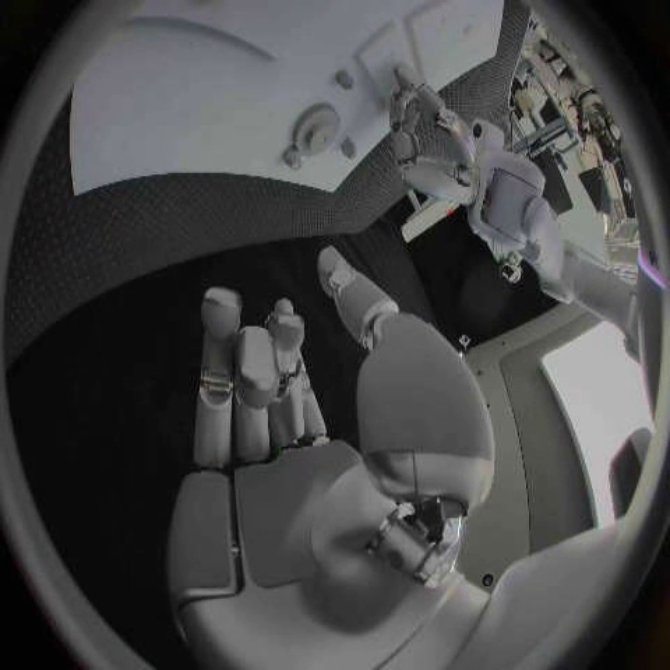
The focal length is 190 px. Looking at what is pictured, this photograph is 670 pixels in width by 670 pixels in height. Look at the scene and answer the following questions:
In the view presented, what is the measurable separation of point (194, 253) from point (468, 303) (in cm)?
342.4

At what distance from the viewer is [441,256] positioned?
266.3cm

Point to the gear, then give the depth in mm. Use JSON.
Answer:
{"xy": [318, 133], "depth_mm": 166}

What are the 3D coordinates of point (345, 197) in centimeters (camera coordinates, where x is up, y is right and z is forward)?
(25.9, 3.7, 40.0)

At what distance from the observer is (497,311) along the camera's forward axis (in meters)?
2.251

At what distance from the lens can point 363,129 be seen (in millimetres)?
215

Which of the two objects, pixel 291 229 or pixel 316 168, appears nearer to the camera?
pixel 316 168

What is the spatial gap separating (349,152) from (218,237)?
0.224 meters

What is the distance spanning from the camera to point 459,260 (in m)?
2.468

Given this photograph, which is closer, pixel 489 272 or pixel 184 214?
pixel 184 214

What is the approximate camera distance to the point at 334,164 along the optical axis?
26.4cm

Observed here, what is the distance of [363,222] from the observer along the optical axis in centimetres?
65.6

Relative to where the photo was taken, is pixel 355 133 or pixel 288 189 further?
pixel 288 189

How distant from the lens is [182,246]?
7.98 inches

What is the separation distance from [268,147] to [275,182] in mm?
65

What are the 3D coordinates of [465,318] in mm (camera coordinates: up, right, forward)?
(209, 2287, 2695)

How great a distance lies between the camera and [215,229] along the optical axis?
229 millimetres

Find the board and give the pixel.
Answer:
(210, 99)

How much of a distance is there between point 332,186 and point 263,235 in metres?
0.157
